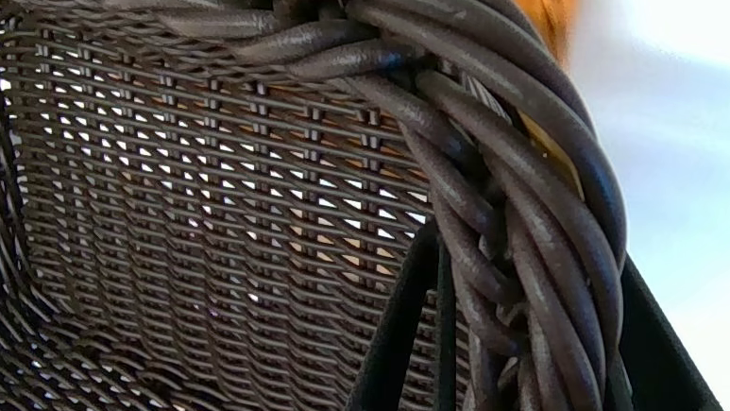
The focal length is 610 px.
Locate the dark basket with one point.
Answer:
[129,199]

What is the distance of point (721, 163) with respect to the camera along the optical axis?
12.44 inches

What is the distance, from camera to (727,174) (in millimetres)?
315

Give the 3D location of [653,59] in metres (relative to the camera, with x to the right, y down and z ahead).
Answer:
(0.159, -0.081, 0.325)

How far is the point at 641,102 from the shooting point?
1.098 ft

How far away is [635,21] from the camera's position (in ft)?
1.069

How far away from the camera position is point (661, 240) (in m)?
0.348

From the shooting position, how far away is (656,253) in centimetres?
35.1

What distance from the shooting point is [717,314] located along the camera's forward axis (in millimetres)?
338

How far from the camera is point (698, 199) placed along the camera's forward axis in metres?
0.329
